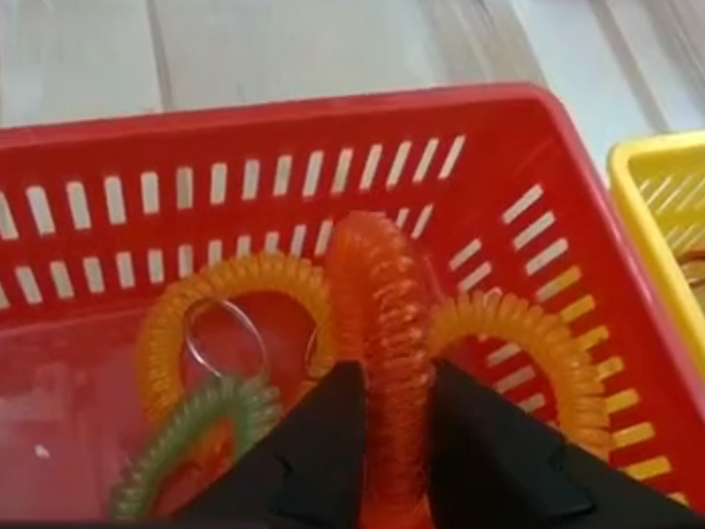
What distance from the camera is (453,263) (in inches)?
7.02

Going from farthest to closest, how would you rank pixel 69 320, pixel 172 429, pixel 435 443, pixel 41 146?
pixel 69 320, pixel 172 429, pixel 41 146, pixel 435 443

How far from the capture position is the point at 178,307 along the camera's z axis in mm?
152

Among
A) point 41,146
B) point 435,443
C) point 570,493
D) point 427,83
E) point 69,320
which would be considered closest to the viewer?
point 570,493

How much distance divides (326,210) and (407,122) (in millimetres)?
30

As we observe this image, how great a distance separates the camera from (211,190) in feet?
0.45

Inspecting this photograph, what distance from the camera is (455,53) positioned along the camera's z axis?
0.756ft

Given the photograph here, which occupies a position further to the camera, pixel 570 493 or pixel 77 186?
pixel 77 186

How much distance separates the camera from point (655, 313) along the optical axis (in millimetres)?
130

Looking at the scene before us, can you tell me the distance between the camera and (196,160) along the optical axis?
12.9cm

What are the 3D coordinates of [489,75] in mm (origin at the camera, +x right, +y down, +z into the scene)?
(48, -66, 230)

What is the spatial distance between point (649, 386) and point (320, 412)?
0.265 feet

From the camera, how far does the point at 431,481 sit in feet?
0.31

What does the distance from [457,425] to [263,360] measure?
0.09 m

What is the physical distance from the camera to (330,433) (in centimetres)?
7.6

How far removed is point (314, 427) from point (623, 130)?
19.6 cm

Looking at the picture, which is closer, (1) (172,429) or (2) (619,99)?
(1) (172,429)

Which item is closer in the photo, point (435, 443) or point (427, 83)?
point (435, 443)

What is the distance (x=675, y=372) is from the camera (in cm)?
12.7

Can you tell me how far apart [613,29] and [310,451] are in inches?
9.53

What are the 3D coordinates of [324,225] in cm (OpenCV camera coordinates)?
(-0.7, -1.0, 16.1)

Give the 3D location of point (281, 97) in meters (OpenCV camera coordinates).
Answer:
(-0.022, -0.052, 0.203)

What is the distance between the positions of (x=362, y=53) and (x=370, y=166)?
8.6 cm
